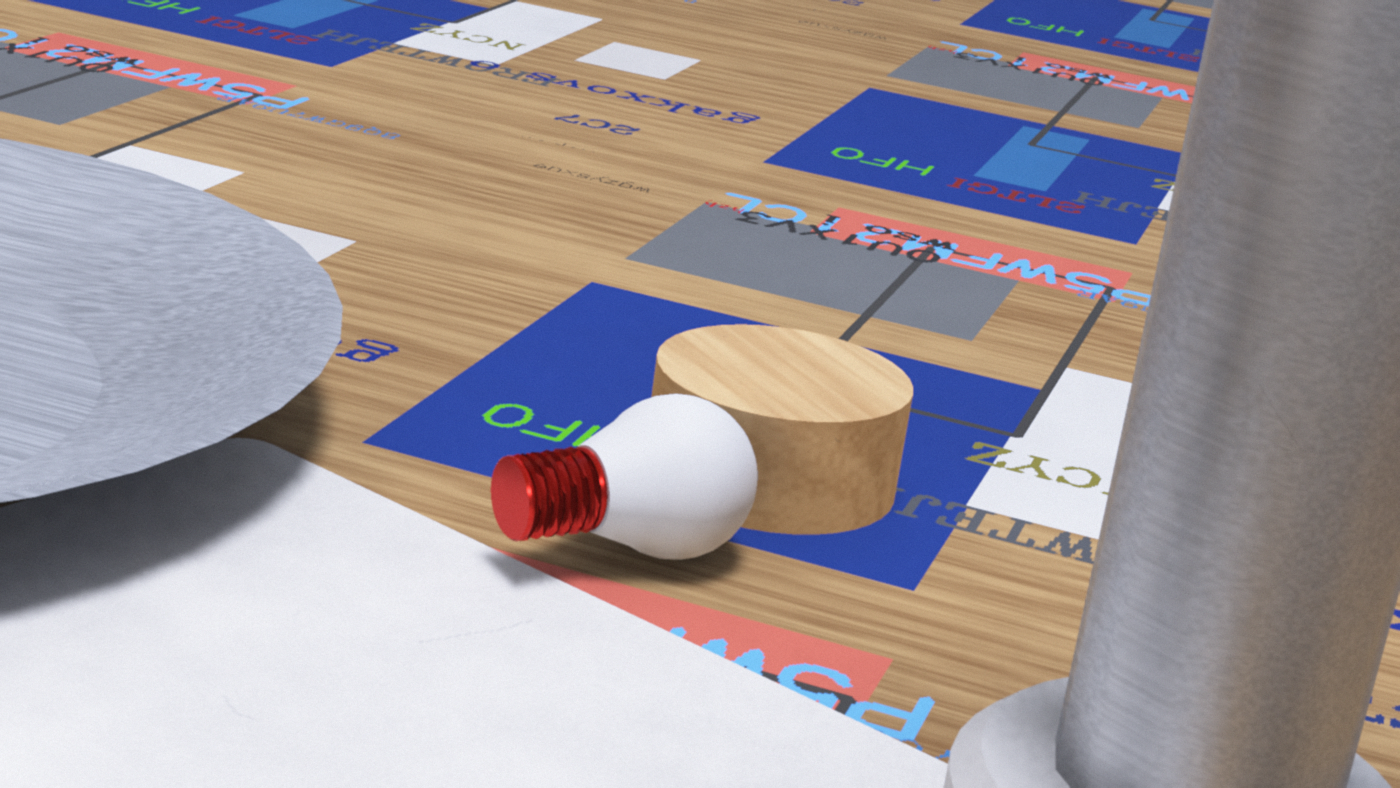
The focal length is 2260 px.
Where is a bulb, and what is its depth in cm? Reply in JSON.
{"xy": [637, 481], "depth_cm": 43.0}
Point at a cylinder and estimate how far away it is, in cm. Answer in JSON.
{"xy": [800, 419], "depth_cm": 46.0}
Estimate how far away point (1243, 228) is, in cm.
27.9
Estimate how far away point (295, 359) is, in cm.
46.2
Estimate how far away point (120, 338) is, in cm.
50.3
